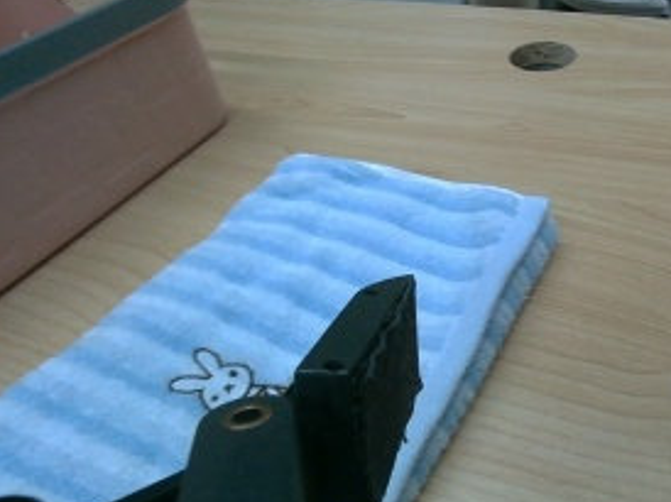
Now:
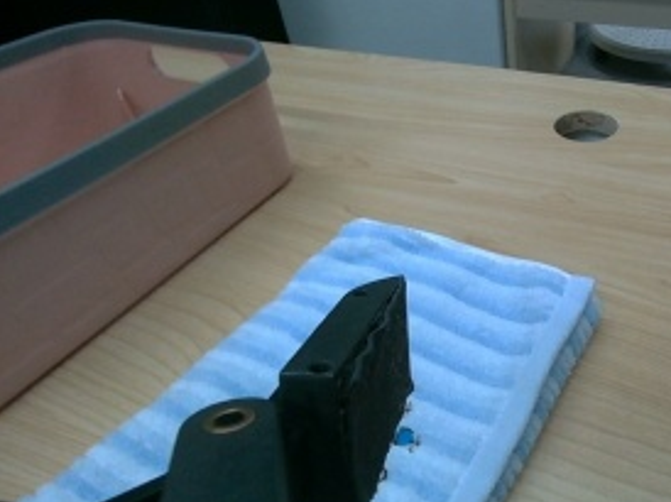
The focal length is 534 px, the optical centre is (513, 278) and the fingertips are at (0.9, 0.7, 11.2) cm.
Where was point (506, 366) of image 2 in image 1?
[455, 292]
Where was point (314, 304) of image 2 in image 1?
[246, 242]
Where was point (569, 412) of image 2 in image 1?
[525, 338]
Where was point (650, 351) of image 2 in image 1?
[611, 273]
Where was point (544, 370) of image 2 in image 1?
[495, 292]
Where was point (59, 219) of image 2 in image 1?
out of view
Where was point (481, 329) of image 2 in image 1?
[428, 257]
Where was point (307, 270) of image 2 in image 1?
[239, 209]
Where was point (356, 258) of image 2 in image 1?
[293, 193]
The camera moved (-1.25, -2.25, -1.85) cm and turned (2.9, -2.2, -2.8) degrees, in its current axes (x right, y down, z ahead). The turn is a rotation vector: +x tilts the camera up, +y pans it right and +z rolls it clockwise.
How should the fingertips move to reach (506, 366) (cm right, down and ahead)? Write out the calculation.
In image 1: (455, 292)
Lens distortion: small
Without the rotation = (455, 292) rotated by (-2.9, 2.2, 2.8) degrees = (474, 317)
Disparity in y = 317 − 366 = -49 px
Pixels from centre = 317 − 278 = 39 px
Depth = (focal length × move down − pixels from centre × move ahead) ÷ disparity = (534 × (-2.25) − 39 × (-1.85)) ÷ (-49) = (-1201.5 − (-72.15)) ÷ (-49) = -1129.35 ÷ (-49) = 23.0 cm
Right of the camera = (x − centre x) × depth ÷ focal length = (506 − 513) × 23.0 ÷ 534 = -0.3 cm
Down from the camera = (y − centre y) × depth ÷ focal length = (366 − 278) × 23.0 ÷ 534 = 3.8 cm
Offset = (right, down, depth) − fingertips = (-0.3, 3.8, 23.0) − (0.9, 0.7, 11.2) = (-1.2, 3.1, 11.8) cm
Between the fingers? no
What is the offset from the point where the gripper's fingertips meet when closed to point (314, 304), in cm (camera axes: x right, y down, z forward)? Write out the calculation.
In image 1: (246, 242)
Lens distortion: small
Without the rotation = (246, 242) rotated by (-2.9, 2.2, 2.8) degrees = (273, 257)
Disparity in y = 257 − 304 = -47 px
Pixels from centre = 257 − 278 = -21 px
Depth = (focal length × move down − pixels from centre × move ahead) ÷ disparity = (534 × (-2.25) − (-21) × (-1.85)) ÷ (-47) = (-1201.5 − 38.85) ÷ (-47) = -1240.35 ÷ (-47) = 26.4 cm
Right of the camera = (x − centre x) × depth ÷ focal length = (314 − 513) × 26.4 ÷ 534 = -9.8 cm
Down from the camera = (y − centre y) × depth ÷ focal length = (304 − 278) × 26.4 ÷ 534 = 1.3 cm
Offset = (right, down, depth) − fingertips = (-9.8, 1.3, 26.4) − (0.9, 0.7, 11.2) = (-10.7, 0.6, 15.2) cm
Between the fingers? no
